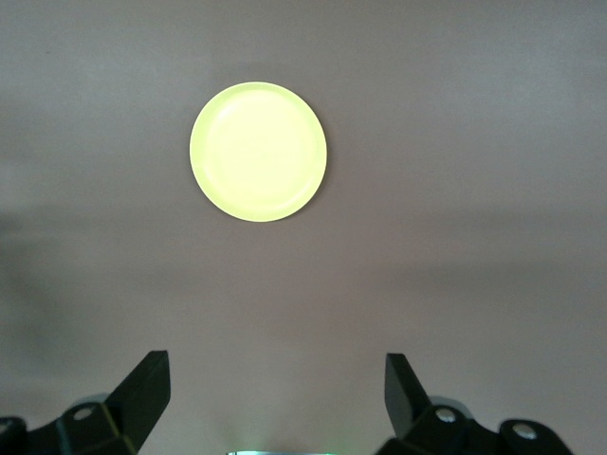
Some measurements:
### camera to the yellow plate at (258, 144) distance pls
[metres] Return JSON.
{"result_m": 0.499}

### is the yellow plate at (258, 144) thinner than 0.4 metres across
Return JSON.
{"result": true}

